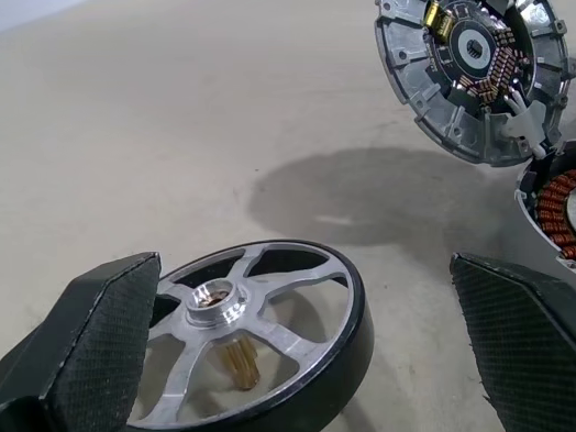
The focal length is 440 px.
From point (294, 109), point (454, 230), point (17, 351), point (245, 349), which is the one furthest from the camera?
point (294, 109)

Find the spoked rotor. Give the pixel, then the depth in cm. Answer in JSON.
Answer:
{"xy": [246, 351], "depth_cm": 12.8}

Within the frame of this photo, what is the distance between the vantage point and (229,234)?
19.3cm

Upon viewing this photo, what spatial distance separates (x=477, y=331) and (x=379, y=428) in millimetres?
47

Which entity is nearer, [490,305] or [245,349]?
[490,305]

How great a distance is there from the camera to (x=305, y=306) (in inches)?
6.11

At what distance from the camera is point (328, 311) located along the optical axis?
0.152 m

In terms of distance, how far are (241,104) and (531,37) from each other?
0.580 ft

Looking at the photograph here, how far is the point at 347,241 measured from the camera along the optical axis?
181 millimetres

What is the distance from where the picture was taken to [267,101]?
294 millimetres

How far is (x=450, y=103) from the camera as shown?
155mm

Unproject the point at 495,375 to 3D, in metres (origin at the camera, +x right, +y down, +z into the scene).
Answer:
(0.040, 0.031, 0.084)

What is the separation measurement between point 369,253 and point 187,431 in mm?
106

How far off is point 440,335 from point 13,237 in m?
0.198

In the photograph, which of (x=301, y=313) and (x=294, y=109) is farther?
(x=294, y=109)

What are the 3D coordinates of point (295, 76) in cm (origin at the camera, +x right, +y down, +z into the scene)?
(0.5, -10.2, 32.2)

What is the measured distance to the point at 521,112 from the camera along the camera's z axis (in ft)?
0.510

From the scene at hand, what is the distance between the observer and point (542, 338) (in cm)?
7.0
